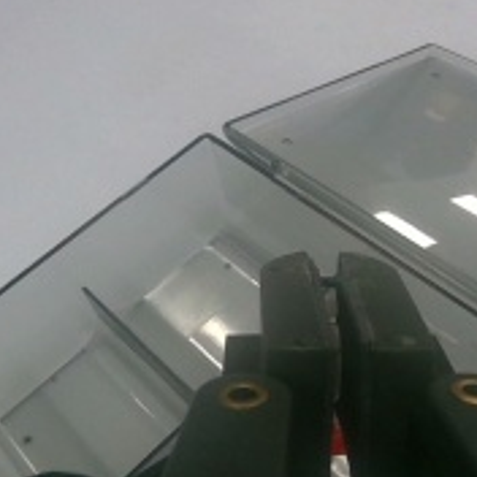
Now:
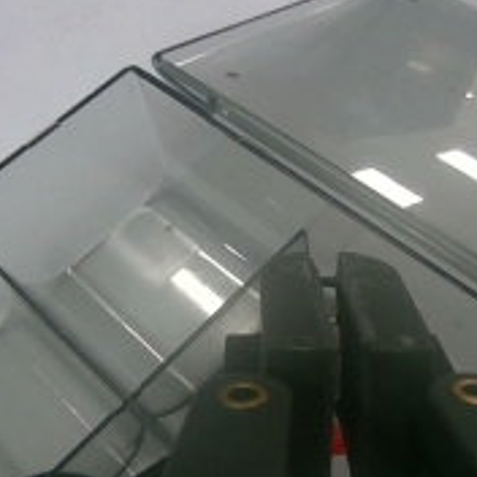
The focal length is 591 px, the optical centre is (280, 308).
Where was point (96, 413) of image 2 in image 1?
[171, 419]
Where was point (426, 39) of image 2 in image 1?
[446, 108]
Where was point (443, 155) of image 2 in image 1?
[461, 208]
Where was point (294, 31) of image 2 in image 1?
[332, 99]
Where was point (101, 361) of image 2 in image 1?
[171, 376]
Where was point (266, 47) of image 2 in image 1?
[308, 113]
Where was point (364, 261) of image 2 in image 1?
on the gripper
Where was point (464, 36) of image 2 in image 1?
out of view
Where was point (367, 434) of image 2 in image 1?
on the gripper
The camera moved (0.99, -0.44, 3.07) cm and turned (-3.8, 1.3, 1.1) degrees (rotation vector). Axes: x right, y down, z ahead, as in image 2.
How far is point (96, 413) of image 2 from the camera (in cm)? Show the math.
Same point in image 1: (171, 419)
Lens distortion: small
Corrected for the turn = (171, 419) rotated by (3.8, -1.3, -1.1) degrees = (160, 381)
Disparity in x = 160 - 96 = 64 px
Pixels from centre = 160 - 280 = -120 px
Depth = (focal length * move right - pixels from centre * move ahead) / disparity = (591 * 0.99 - (-120) * 3.07) / 64 = (585.09 - (-368.4)) / 64 = 953.49 / 64 = 14.9 cm
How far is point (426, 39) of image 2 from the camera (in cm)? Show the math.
Same point in image 1: (446, 108)
Lens distortion: small
Corrected for the turn = (446, 108) rotated by (3.8, -1.3, -1.1) degrees = (431, 62)
Disparity in y = 62 - 39 = 23 px
Pixels from centre = 62 - 308 = -246 px
Depth = (focal length * move down - pixels from centre * move ahead) / disparity = (591 * (-0.44) - (-246) * 3.07) / 23 = (-260.04 - (-755.22)) / 23 = 495.18 / 23 = 21.5 cm
